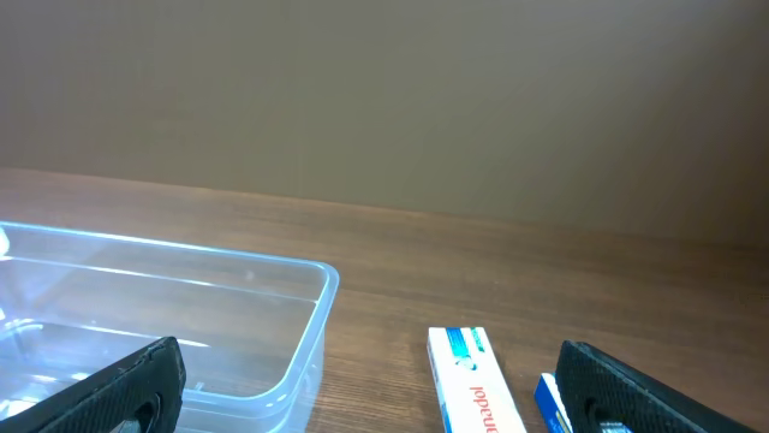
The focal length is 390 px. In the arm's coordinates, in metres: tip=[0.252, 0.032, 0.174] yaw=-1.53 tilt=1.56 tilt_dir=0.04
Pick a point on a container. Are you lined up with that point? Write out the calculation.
Container: at (102, 292)
Spot straight below the gripper: below the picture
Offset right in the picture: about -0.229 m
Offset up in the picture: about 0.196 m
Picture right, in the arm's axes = (cos(yaw), sin(yaw)) = (cos(-1.53), sin(-1.53)) = (0.041, -0.999)
Picture up, in the arm's axes = (-sin(yaw), cos(yaw)) = (0.999, 0.041)
Move = offset right * picture right + offset up * picture up = -0.229 * (0.041, -0.999) + 0.196 * (0.999, 0.041) = (0.186, 0.237) m
Target = tip + move = (0.252, 0.032) + (0.186, 0.237) = (0.438, 0.269) m
Length of the move = sqrt(0.186^2 + 0.237^2) = 0.301 m
Lined up (within 0.02 m)? 0.301 >= 0.02, so no
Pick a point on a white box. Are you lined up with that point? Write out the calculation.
White box: at (476, 402)
Spot straight below the gripper: below the picture
Offset right in the picture: about 0.080 m
Offset up in the picture: about 0.129 m
Picture right, in the arm's axes = (cos(yaw), sin(yaw)) = (cos(-1.53), sin(-1.53)) = (0.041, -0.999)
Picture up, in the arm's axes = (-sin(yaw), cos(yaw)) = (0.999, 0.041)
Move = offset right * picture right + offset up * picture up = 0.080 * (0.041, -0.999) + 0.129 * (0.999, 0.041) = (0.132, -0.075) m
Target = tip + move = (0.252, 0.032) + (0.132, -0.075) = (0.384, -0.043) m
Length of the move = sqrt(0.132^2 + (-0.075)^2) = 0.152 m
Lined up (within 0.02 m)? 0.152 >= 0.02, so no
